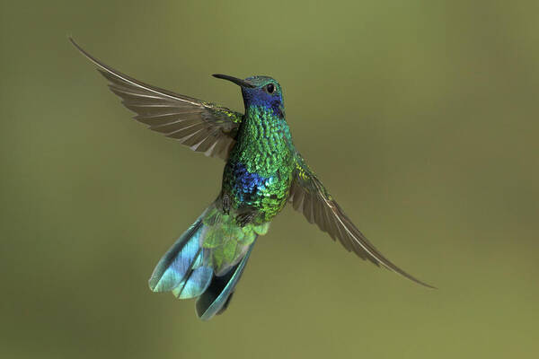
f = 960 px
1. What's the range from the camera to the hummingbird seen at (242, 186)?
361 millimetres from the camera.
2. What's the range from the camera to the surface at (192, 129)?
387 millimetres from the camera.
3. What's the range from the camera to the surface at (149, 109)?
369 millimetres from the camera.
